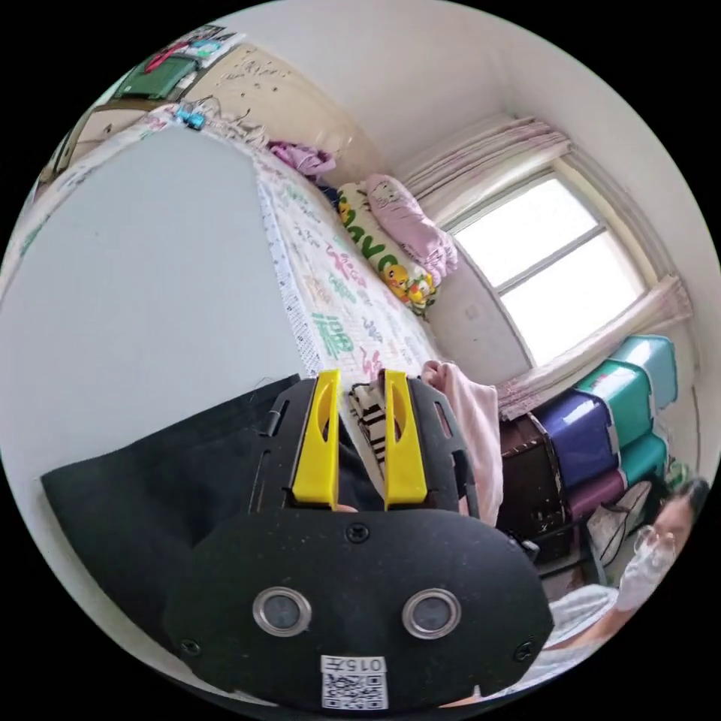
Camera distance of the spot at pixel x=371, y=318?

It's about 69.9cm away.

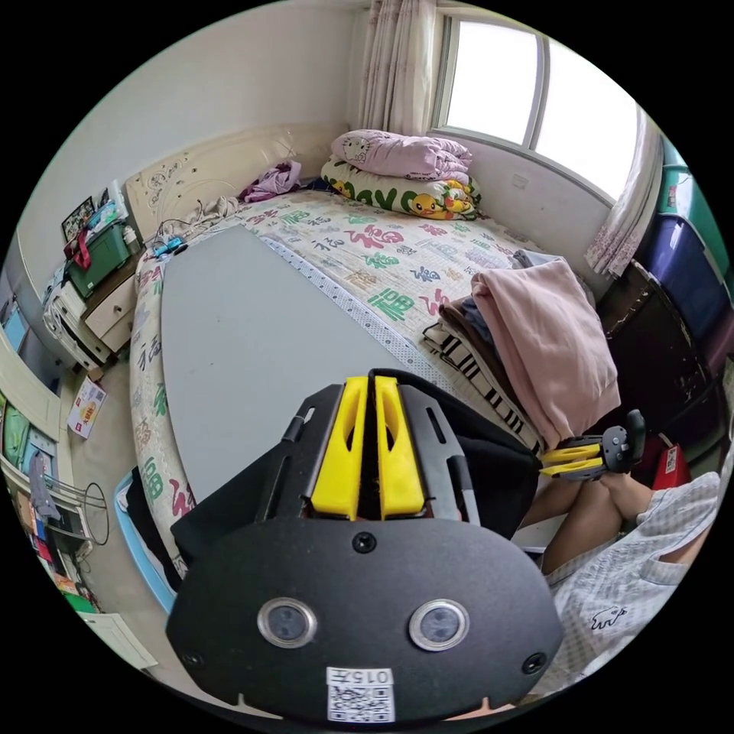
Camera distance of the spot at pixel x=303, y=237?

It's about 79.6cm away.

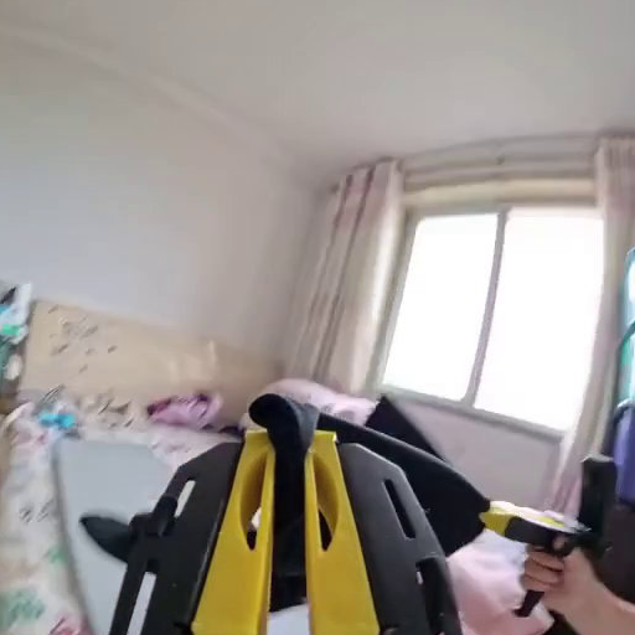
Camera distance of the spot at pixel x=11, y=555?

It's about 44.1cm away.

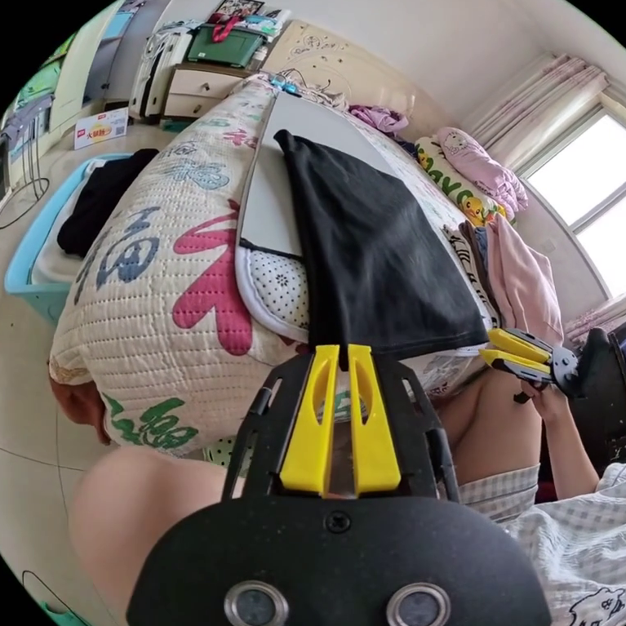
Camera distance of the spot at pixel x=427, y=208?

It's about 71.3cm away.

